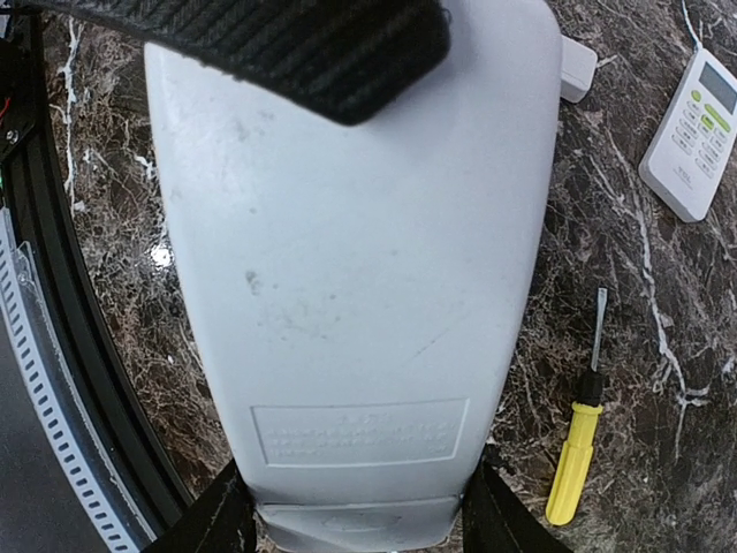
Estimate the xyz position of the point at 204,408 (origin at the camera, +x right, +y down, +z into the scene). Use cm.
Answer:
(-9.9, 8.4, 23.2)

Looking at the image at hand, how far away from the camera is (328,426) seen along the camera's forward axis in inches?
2.57

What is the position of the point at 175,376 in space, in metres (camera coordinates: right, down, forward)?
(-0.120, 0.065, 0.236)

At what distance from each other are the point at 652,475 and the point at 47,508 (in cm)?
50.5

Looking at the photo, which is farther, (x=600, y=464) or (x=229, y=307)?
(x=600, y=464)

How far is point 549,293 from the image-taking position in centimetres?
20.9

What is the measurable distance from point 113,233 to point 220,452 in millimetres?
170

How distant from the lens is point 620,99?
0.205 m

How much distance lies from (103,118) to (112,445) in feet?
0.839

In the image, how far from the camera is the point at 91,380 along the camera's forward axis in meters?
0.245

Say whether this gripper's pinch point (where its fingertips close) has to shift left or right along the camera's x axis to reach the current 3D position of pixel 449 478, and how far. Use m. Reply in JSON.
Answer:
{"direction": "right", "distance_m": 0.019}

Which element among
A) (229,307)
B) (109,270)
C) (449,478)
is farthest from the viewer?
(109,270)

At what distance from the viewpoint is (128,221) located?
0.245 m

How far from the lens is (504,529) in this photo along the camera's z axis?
0.061m

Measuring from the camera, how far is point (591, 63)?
0.616 ft

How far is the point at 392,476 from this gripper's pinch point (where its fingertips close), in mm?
25

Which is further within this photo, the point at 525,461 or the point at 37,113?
the point at 37,113

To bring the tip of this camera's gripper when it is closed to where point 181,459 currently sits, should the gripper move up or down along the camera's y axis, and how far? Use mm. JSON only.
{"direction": "down", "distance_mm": 73}

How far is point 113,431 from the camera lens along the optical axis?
0.241 meters

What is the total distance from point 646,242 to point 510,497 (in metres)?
0.209

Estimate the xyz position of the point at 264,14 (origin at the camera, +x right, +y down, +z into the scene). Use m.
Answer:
(-0.009, -0.024, 0.030)

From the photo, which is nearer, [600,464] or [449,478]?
[449,478]

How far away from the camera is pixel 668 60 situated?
7.83 inches

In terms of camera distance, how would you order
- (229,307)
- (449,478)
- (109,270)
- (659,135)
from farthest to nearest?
(109,270) > (659,135) > (449,478) > (229,307)

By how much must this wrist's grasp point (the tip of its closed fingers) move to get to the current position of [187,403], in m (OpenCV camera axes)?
(-0.112, 0.031, 0.141)

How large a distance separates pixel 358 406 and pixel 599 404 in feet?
0.688

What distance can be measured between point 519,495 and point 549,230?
16.3 cm
